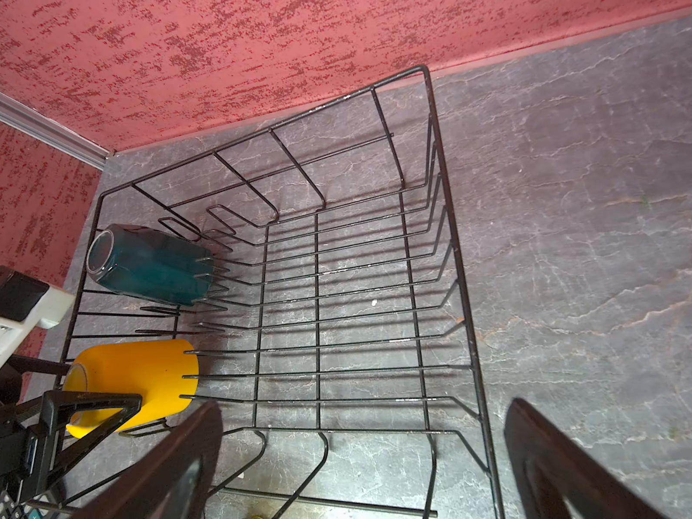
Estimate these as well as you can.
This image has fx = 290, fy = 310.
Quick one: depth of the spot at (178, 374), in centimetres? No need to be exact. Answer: 34
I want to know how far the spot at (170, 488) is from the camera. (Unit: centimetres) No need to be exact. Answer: 8
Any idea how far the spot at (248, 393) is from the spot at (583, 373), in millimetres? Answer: 355
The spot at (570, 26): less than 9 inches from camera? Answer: No.
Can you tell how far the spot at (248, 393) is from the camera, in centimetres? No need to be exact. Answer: 37
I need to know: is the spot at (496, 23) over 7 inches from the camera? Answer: Yes.
